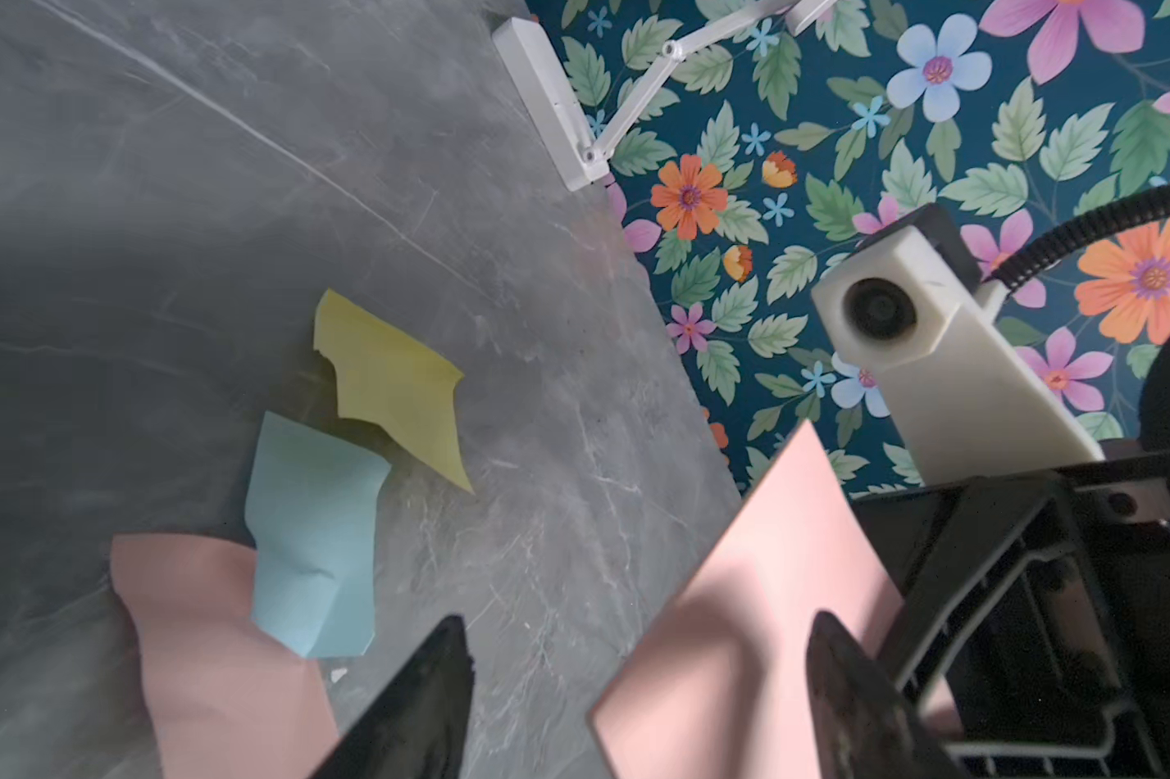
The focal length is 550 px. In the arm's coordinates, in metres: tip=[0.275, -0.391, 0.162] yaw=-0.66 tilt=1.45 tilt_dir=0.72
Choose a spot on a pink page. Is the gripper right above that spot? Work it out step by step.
Pink page: at (748, 600)
Spot straight below the gripper: (650, 639)
Gap right in the image ~ 0.006 m
Gap up in the image ~ 0.004 m
Image right, in the arm's axes = (cos(yaw), sin(yaw)) = (cos(-0.66), sin(-0.66)) = (0.790, -0.613)
Image up, in the arm's axes = (-sin(yaw), cos(yaw)) = (0.613, 0.790)
Move = gap right * image right + gap up * image up = 0.006 * (0.790, -0.613) + 0.004 * (0.613, 0.790) = (0.007, -0.001) m
Goal = tip + move = (0.275, -0.391) + (0.007, -0.001) = (0.282, -0.392) m
Length of the move = sqrt(0.007**2 + (-0.001)**2) = 0.007 m
Lined up (within 0.02 m)? 0.007 < 0.02, so yes
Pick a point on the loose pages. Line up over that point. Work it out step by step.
Loose pages: at (314, 539)
Spot straight below the gripper: (650, 639)
Gap right in the image ~ 0.005 m (measured in the arm's xy plane; from this camera angle, the point appears left of the landing spot)
Gap up in the image ~ 0.066 m
Image right, in the arm's axes = (cos(yaw), sin(yaw)) = (cos(-0.66), sin(-0.66)) = (0.790, -0.613)
Image up, in the arm's axes = (-sin(yaw), cos(yaw)) = (0.613, 0.790)
Move = gap right * image right + gap up * image up = 0.005 * (0.790, -0.613) + 0.066 * (0.613, 0.790) = (0.044, 0.049) m
Goal = tip + move = (0.275, -0.391) + (0.044, 0.049) = (0.319, -0.342) m
Length of the move = sqrt(0.044**2 + 0.049**2) = 0.066 m
Already lined up (within 0.02 m)? 0.066 >= 0.02, so no
